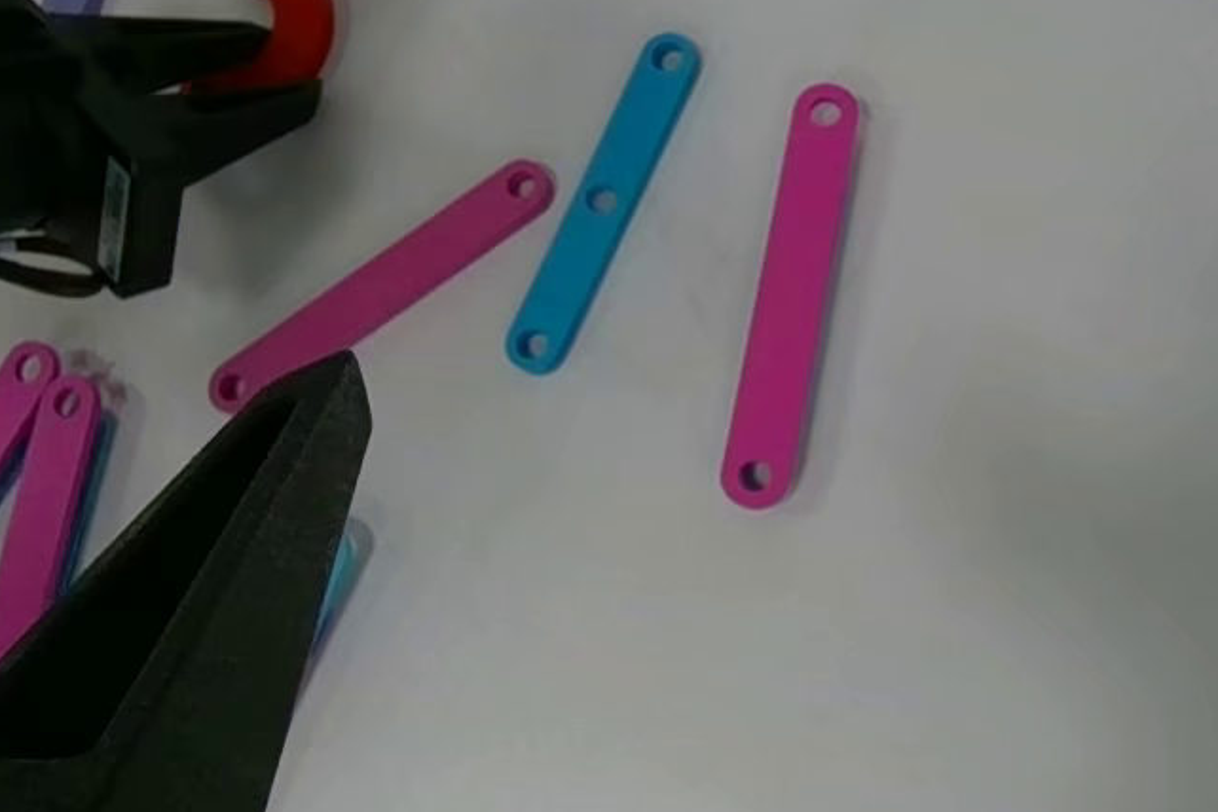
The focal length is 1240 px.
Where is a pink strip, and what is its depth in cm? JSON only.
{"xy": [818, 173], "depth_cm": 37.5}
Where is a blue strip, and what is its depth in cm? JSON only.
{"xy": [649, 107], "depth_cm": 39.3}
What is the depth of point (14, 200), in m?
0.326
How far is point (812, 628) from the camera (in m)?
0.356
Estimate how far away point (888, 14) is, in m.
0.396
